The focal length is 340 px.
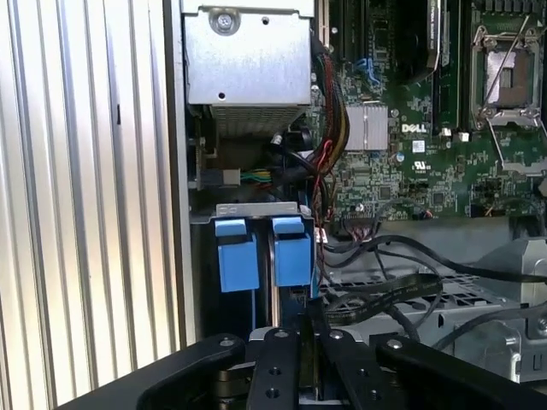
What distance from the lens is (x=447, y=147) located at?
0.336m

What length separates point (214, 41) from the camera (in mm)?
164

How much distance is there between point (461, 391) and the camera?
0.084 m

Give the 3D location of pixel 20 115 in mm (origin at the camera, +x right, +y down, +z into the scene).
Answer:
(-223, -83, 295)

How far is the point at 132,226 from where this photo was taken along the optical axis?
317 mm

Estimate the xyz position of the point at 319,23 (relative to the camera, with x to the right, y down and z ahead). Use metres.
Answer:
(0.042, -0.168, 0.304)

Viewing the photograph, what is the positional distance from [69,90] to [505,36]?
0.426 meters

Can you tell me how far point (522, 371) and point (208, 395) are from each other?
0.303m

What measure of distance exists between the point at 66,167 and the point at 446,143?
1.193 feet

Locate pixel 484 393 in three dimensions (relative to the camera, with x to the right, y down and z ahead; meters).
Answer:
(0.050, 0.044, 0.080)

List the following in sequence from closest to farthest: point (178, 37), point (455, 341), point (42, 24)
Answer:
point (178, 37)
point (455, 341)
point (42, 24)

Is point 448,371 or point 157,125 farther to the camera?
point 157,125

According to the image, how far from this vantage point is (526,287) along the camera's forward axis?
10.88 inches

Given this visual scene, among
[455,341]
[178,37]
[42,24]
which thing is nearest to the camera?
[178,37]

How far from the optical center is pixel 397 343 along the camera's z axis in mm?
105

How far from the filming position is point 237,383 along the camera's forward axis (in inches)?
3.98

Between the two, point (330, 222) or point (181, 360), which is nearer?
point (181, 360)

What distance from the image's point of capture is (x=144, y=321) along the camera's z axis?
32.4 centimetres

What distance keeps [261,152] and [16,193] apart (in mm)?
221

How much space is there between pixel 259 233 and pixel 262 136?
0.130m

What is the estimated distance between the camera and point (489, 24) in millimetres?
338

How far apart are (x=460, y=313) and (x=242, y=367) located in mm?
233

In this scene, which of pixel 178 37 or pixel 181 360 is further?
pixel 178 37
